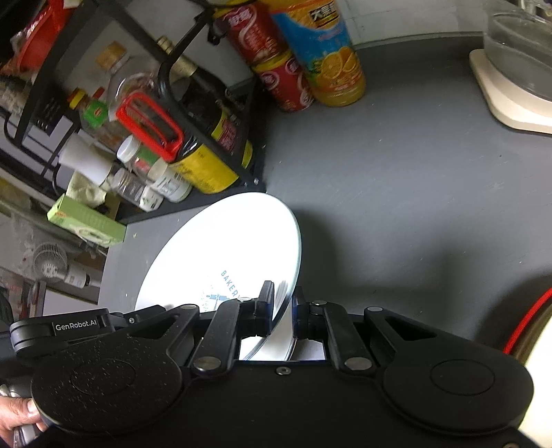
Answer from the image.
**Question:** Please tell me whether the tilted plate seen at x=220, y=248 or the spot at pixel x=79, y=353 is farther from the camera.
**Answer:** The tilted plate seen at x=220, y=248

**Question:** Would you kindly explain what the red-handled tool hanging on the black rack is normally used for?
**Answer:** It looks like a pair of scissors, which is normally used for cutting things.

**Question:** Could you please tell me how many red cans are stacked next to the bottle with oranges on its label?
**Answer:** Two red cans.

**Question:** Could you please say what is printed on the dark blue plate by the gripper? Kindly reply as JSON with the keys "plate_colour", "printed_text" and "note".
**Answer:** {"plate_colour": "white", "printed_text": "BAKERY", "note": "The plate is white, not dark blue."}

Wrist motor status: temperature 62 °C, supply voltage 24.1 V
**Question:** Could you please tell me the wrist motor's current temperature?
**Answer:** The wrist motor's temperature is 62 °C.

